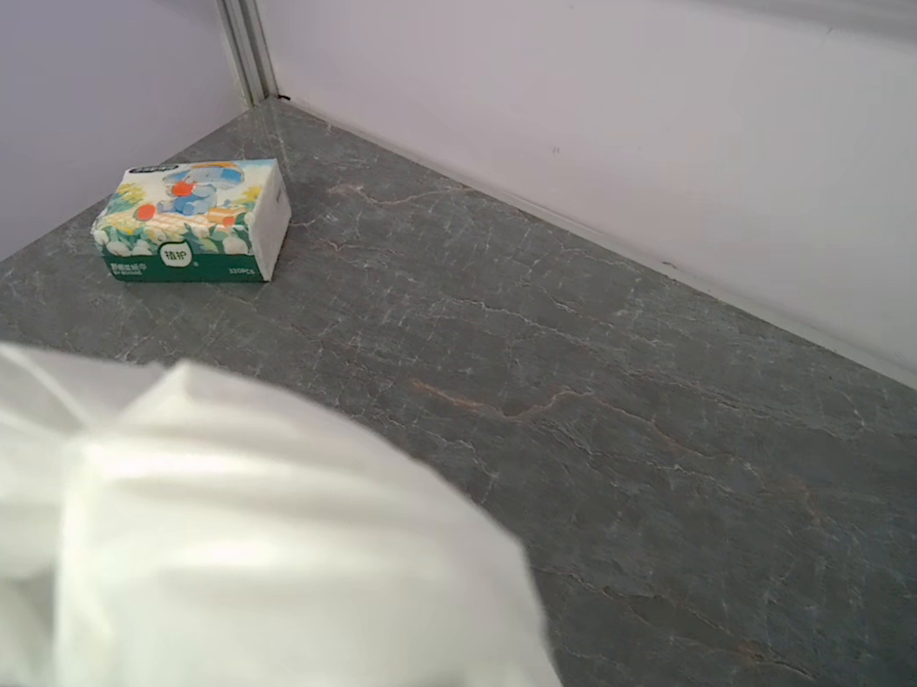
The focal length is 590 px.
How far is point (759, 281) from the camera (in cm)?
43.2
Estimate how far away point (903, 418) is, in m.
0.353
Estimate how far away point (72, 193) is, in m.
0.606
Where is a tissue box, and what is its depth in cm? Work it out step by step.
Location: (191, 220)
Edges: (191, 163), (191, 280)
Size in pixels = 280 - 163 = 117 px
Actual size ≈ 9.4 cm
Depth = focal length · actual size / size in pixels = 590 · 9.4 / 117 = 47.4 cm
